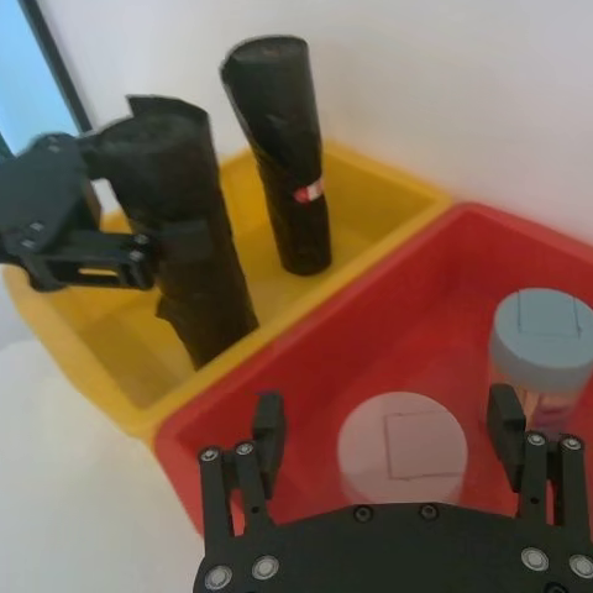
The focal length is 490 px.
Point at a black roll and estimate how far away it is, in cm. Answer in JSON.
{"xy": [266, 73], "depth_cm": 26.3}
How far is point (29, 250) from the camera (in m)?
0.184
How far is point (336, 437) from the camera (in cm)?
27.1
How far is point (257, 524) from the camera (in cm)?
12.2
